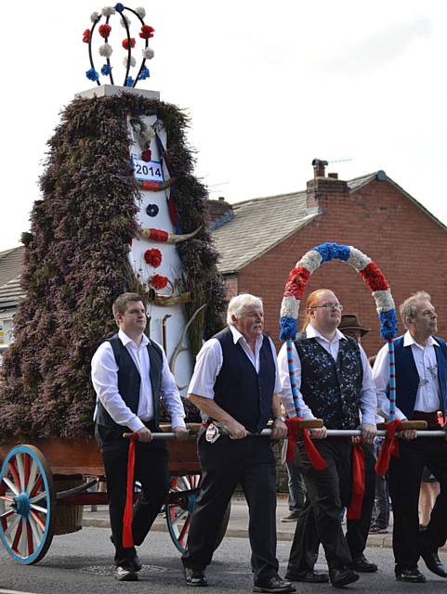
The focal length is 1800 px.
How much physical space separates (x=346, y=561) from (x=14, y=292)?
8.95 meters

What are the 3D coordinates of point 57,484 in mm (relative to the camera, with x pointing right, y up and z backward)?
(-1383, -1565, -15006)

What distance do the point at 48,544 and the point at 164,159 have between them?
3.61 meters

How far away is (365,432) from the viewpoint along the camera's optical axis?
12.5 meters

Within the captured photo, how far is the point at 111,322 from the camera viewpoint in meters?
14.3

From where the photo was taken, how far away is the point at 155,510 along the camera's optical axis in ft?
43.5

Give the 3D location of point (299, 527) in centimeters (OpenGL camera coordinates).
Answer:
(54, -163, -1273)

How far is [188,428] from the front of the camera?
44.0ft

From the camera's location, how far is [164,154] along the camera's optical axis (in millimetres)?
15373

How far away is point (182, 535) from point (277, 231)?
87.8ft

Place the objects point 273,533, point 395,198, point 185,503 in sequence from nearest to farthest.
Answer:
point 273,533, point 185,503, point 395,198

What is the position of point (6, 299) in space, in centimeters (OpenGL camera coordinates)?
(-248, -3, -2064)

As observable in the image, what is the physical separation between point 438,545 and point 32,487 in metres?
3.33

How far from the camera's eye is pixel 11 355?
51.3 feet

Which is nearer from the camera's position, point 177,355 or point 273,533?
point 273,533

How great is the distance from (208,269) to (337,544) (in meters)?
4.20

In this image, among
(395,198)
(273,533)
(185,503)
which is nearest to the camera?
(273,533)

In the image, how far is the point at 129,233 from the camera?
14650mm

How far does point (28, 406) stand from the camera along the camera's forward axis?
49.5 feet

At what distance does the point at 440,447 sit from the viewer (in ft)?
42.0

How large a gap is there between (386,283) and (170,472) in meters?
2.23

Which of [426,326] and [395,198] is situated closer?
[426,326]

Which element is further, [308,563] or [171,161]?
[171,161]
